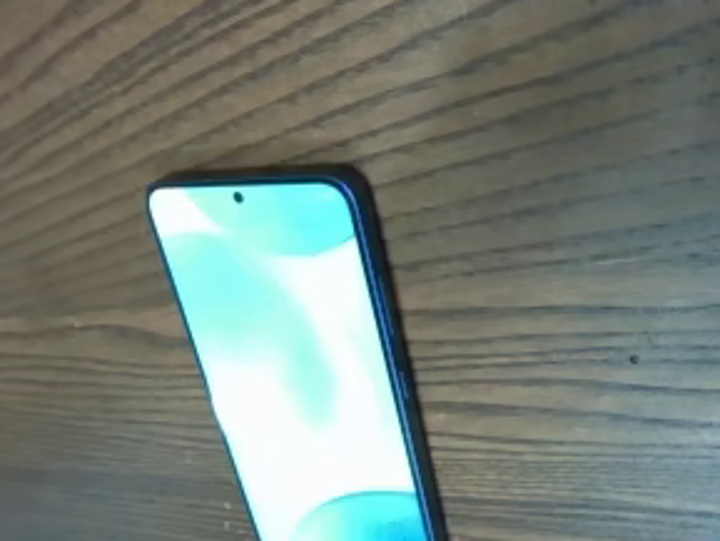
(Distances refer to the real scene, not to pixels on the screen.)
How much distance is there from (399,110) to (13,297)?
189 millimetres

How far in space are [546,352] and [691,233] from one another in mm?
50

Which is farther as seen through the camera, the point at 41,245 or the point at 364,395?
the point at 41,245

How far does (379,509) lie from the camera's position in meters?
0.255

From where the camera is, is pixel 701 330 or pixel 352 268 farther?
pixel 352 268

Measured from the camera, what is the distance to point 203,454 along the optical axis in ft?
0.984

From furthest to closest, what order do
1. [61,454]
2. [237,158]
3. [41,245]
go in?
[61,454] > [41,245] > [237,158]

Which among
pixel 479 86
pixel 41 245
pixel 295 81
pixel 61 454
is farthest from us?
pixel 61 454

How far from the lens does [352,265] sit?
21.6 cm

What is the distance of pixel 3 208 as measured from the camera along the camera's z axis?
0.956ft

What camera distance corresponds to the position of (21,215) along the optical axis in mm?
288

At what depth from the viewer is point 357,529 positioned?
0.264 m

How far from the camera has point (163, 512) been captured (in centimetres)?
33.0

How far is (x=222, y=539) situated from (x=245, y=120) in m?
0.176

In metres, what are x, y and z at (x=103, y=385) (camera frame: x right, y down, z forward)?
(-0.097, 0.043, 0.310)

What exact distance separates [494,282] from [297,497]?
11.2 centimetres

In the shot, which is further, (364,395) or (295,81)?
(364,395)

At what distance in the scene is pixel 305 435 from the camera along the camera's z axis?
0.256m

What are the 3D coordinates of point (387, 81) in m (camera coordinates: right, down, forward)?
(0.007, -0.046, 0.197)

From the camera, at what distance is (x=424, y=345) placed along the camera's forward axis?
0.228 m

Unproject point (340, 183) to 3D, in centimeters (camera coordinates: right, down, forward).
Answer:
(-0.5, -2.2, 20.8)

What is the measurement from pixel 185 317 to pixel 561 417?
0.121 meters

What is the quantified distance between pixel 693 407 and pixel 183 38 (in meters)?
0.164
